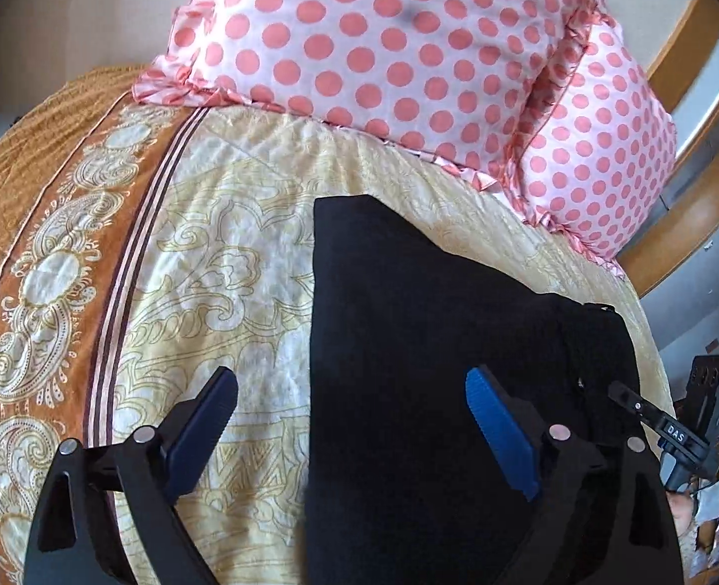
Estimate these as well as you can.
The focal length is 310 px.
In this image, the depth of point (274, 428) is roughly 12.9 centimeters.
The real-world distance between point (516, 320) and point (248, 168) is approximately 22.6 centimeters.
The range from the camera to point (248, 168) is 21.3 centimeters.
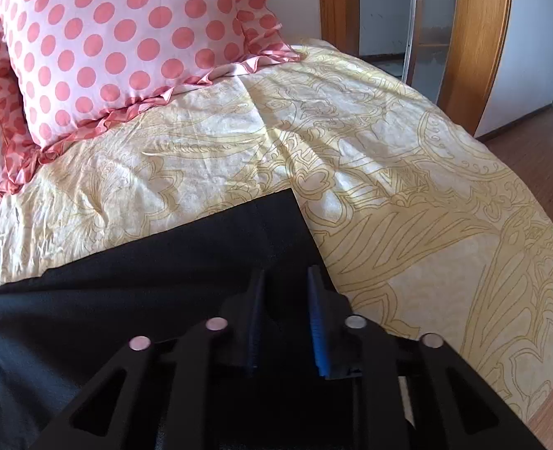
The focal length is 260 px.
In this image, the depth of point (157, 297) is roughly 12.3 centimeters.
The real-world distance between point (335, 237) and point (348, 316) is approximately 6.4 centimeters.
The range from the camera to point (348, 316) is 8.3 centimeters.
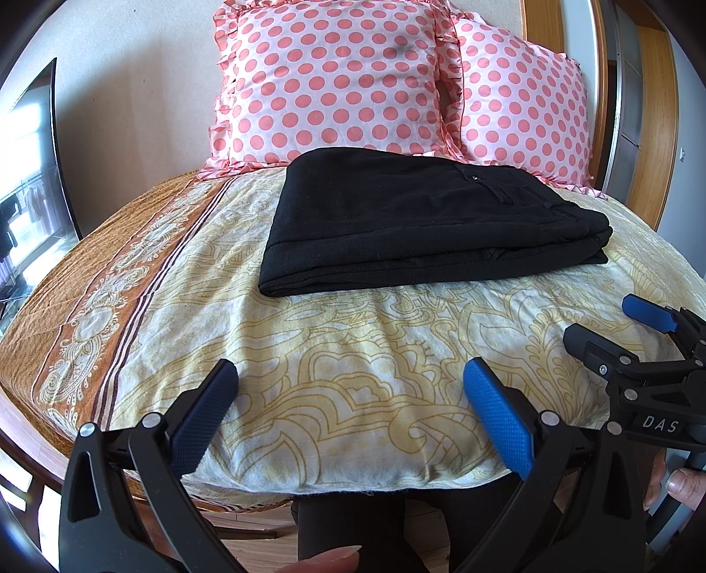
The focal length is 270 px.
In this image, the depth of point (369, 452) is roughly 8.7 centimeters.
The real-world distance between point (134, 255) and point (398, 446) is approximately 28.1 centimeters.
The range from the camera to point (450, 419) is 9.5 centimeters.
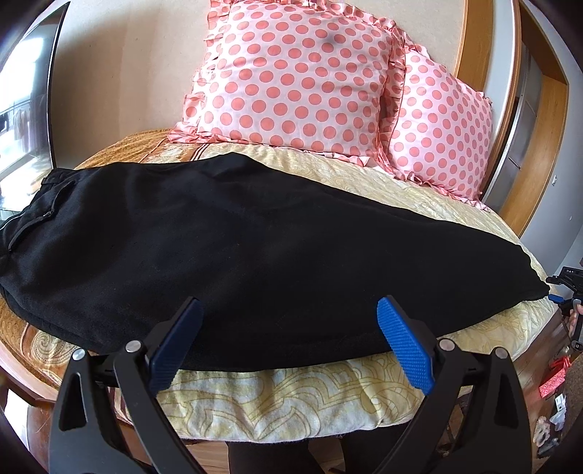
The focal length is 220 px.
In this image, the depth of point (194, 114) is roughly 44.1 centimeters.
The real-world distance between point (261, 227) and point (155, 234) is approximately 9.8 centimeters.
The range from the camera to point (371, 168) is 47.0 centimeters.
